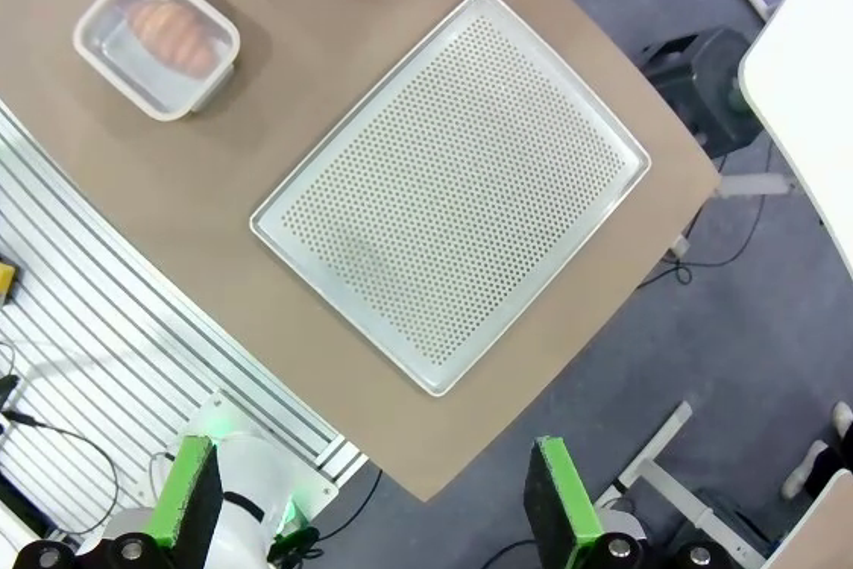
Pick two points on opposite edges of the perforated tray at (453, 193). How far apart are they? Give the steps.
Real span ≈ 30.8 cm
Edge pixels: (361, 101), (550, 278)
Span in the image = √((550 - 361)² + (278 - 101)²) = 259 px
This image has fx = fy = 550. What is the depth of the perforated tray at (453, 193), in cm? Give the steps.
Distance from the camera = focal length · real span / span in the image = 550 · 30.8 / 259 = 65.4 cm
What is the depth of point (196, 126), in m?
0.602
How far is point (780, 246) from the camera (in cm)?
155.8
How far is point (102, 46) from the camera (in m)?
0.571
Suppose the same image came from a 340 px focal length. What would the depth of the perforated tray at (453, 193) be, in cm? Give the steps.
Distance from the camera = focal length · real span / span in the image = 340 · 30.8 / 259 = 40.4 cm
